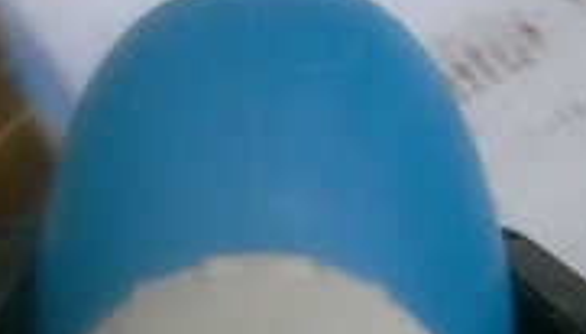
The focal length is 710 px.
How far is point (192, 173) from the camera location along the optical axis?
0.073 m

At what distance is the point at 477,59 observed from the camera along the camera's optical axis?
451 millimetres

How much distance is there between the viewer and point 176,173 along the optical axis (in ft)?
0.242

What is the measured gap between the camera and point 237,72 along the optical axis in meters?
0.081

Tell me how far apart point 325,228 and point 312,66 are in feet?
0.072

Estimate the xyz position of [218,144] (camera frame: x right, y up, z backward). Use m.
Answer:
(-0.008, 0.002, -0.075)

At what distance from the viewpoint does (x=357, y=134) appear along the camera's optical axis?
0.079m

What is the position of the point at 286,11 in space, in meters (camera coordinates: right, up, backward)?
(-0.001, 0.019, -0.091)

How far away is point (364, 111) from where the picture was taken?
8.2 cm

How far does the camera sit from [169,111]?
0.079 m

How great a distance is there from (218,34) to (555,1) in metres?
0.414

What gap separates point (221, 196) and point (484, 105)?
1.302 ft

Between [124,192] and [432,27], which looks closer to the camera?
[124,192]

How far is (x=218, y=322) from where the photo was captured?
0.199 ft

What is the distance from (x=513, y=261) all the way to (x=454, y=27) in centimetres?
37.6

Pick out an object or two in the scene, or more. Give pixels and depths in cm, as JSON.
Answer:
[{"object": "bottle", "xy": [276, 160], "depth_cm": 7.4}]

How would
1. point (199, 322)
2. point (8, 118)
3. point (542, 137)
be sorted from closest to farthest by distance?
point (199, 322), point (8, 118), point (542, 137)

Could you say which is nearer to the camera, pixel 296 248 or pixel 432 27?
pixel 296 248
